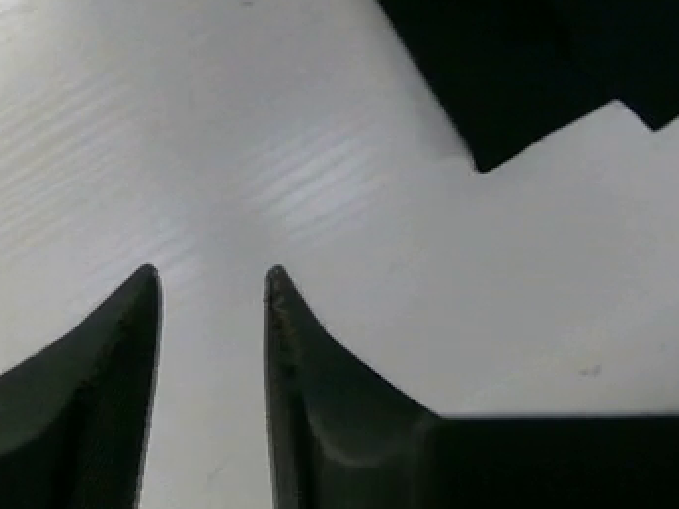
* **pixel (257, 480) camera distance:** 33 cm.
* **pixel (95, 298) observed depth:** 27 cm.
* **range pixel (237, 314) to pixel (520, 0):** 15 cm.
